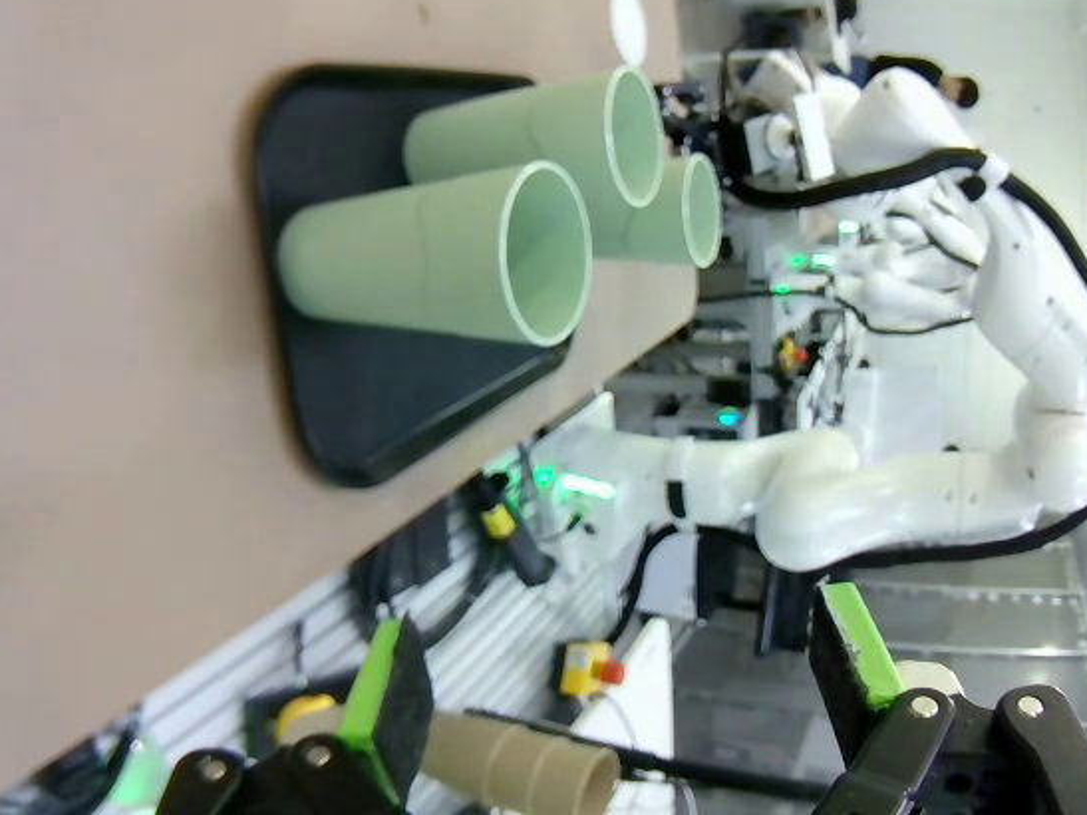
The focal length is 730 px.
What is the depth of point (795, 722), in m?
3.41
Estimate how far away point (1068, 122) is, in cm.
388.3
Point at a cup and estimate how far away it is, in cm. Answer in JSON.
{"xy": [477, 257], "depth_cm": 30.7}
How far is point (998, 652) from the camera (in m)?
3.49
